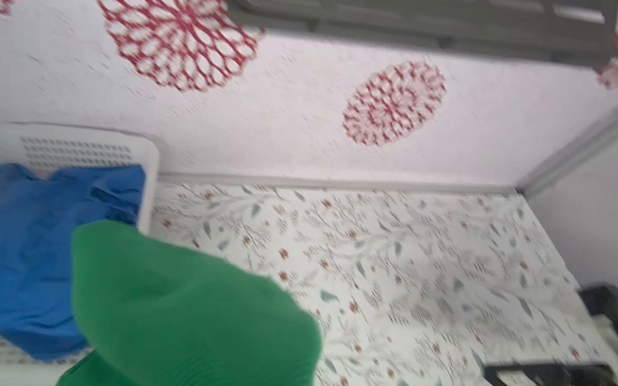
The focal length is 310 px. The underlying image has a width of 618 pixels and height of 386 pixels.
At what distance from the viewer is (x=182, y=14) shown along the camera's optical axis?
1.237ft

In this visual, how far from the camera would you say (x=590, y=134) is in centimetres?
75.7

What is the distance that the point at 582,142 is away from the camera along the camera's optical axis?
769 mm

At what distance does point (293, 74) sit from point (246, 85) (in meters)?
0.075

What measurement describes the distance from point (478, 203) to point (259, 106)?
1.791 feet

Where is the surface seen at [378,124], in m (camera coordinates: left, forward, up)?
(-0.121, 0.616, 0.119)

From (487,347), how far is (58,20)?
2.573ft

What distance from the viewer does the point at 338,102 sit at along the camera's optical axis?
21.67 inches

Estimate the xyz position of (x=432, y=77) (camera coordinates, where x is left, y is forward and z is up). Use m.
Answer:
(-0.193, 0.556, 0.175)

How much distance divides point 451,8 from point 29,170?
619 millimetres

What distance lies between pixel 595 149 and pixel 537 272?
26.5cm

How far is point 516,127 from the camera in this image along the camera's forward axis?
706 mm

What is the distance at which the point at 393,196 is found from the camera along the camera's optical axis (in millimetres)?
706

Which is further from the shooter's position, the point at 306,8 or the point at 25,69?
the point at 25,69

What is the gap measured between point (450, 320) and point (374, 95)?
0.385 metres

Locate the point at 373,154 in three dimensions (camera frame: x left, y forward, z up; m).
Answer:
(-0.125, 0.680, 0.075)

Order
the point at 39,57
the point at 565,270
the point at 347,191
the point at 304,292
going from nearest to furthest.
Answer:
the point at 39,57 < the point at 304,292 < the point at 347,191 < the point at 565,270

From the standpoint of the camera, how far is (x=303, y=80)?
499 mm

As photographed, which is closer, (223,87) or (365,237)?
(223,87)

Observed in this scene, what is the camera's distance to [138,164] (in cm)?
46.7

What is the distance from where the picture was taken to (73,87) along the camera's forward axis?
405mm

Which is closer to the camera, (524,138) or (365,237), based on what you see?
(365,237)

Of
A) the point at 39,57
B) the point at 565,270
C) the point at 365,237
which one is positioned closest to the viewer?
the point at 39,57
